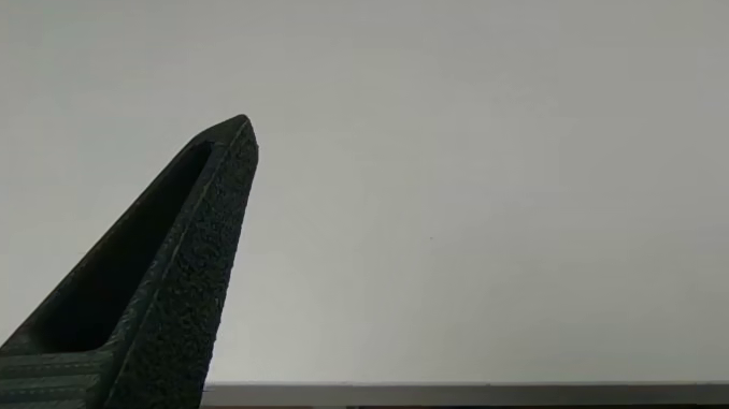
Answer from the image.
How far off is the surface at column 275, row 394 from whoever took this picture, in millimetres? 263 mm.
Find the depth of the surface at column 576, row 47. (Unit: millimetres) 363 mm.
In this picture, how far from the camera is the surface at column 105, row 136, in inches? 13.8 in.
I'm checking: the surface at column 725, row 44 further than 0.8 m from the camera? No.
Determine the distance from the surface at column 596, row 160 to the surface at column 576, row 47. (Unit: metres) 0.085 m.
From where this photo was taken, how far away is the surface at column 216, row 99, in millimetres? 362 mm.
